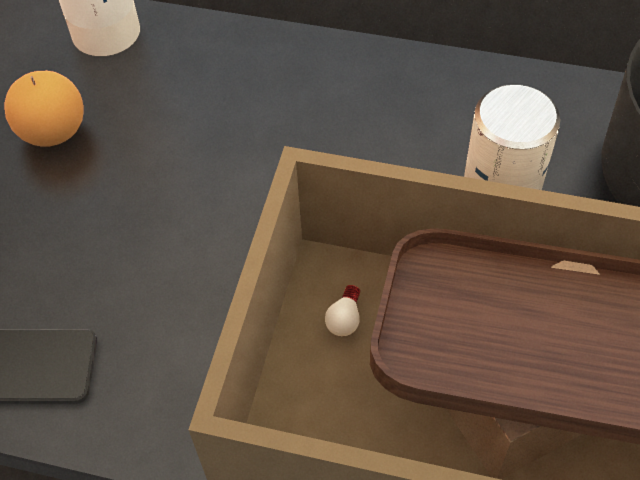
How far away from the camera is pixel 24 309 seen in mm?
846

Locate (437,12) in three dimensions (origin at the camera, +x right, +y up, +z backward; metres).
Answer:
(0.163, 0.316, -1.301)

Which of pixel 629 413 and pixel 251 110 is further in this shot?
pixel 251 110

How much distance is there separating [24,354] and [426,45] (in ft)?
1.726

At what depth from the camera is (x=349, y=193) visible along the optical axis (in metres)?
0.799

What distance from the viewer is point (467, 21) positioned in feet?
4.270

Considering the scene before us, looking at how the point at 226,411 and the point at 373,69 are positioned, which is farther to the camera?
the point at 373,69

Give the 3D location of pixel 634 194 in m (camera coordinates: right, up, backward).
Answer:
(0.289, 0.042, -0.862)

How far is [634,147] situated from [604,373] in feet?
0.833

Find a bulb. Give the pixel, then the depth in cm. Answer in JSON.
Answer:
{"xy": [344, 313], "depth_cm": 79.8}

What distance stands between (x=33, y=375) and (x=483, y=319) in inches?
15.12

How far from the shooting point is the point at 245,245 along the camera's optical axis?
87.8cm

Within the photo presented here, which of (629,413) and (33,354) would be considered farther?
(33,354)

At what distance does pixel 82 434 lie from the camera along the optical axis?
2.552ft

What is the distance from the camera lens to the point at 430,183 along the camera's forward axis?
763 millimetres

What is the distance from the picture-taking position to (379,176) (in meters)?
0.770

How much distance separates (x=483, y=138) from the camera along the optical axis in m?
0.812

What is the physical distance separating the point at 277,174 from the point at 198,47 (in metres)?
0.313
